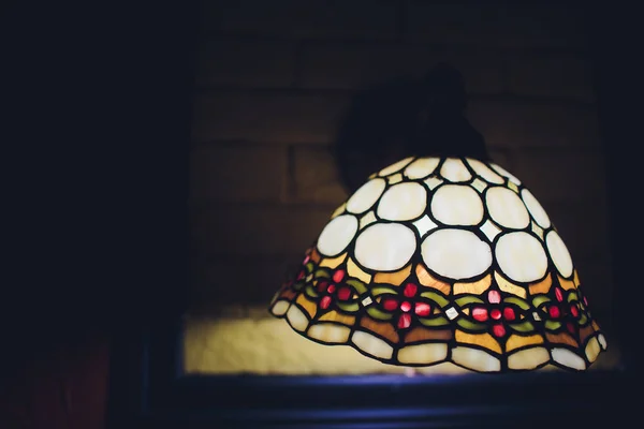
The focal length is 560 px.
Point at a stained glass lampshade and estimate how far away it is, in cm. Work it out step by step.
Position in the image: (443, 272)
Edge pixels: (305, 256), (582, 292)
Size in pixels = √((582 - 305)² + (292 - 256)²) = 279 px
True size ≈ 25.5 cm
Distance = focal length × true size / size in pixels = 560 × 25.5 / 279 = 51.2 cm
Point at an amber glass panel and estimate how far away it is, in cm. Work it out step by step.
Position in the image: (479, 340)
Edge pixels: (456, 334), (500, 346)
Size in pixels = √((500 - 456)² + (346 - 334)²) = 46 px
True size ≈ 3.8 cm
Distance = focal length × true size / size in pixels = 560 × 3.8 / 46 = 46.3 cm
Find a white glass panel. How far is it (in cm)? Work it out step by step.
Position in the image: (455, 253)
Edge pixels: (421, 247), (491, 260)
Size in pixels = √((491 - 421)² + (260 - 247)²) = 71 px
True size ≈ 6.4 cm
Distance = focal length × true size / size in pixels = 560 × 6.4 / 71 = 50.5 cm
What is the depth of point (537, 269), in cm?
51.0
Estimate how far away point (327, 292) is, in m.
0.520
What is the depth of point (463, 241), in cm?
50.7
